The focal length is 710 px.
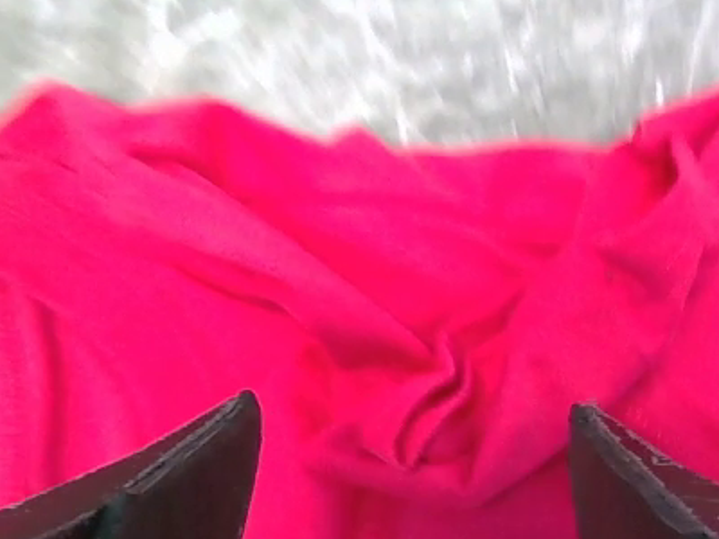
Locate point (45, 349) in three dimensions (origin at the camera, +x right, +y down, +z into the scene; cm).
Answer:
(-8.9, 2.3, 20.9)

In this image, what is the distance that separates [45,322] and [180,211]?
5.7 centimetres

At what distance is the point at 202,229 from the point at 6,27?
0.347 feet

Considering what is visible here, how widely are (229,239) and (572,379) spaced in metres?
0.096

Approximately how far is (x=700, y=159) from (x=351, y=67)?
0.376 ft

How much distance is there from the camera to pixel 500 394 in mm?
177

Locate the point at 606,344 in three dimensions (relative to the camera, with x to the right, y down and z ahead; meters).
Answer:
(0.064, 0.019, 0.176)

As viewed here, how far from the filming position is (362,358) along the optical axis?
198mm

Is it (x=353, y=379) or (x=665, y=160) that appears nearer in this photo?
(x=665, y=160)

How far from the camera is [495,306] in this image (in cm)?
20.0

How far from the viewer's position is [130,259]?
0.213m

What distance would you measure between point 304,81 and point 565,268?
0.349ft

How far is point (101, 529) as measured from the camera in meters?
0.085

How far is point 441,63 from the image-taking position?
0.237 meters

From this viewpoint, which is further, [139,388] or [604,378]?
[139,388]

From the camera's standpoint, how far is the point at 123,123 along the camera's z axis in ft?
0.665

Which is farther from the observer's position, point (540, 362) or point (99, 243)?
point (99, 243)

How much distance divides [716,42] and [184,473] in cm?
22.9

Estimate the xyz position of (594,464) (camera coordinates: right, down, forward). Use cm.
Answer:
(4.1, 3.4, 11.8)

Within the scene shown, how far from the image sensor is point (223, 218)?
0.191 metres

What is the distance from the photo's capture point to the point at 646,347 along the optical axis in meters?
0.176
